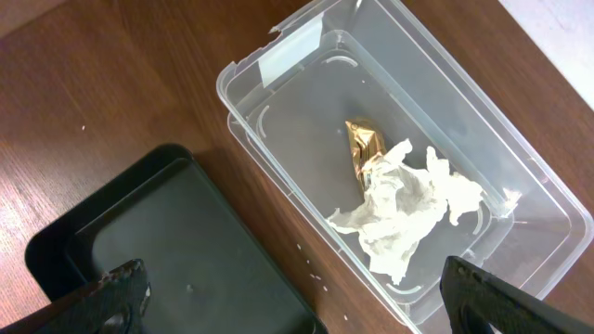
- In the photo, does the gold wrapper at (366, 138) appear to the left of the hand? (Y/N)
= N.
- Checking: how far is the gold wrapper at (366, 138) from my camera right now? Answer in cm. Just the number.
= 33.3
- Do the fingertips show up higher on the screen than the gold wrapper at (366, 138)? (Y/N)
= N.
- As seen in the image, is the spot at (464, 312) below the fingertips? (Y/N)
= Y.
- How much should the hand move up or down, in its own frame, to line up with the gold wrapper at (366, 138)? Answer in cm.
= down: 4.5
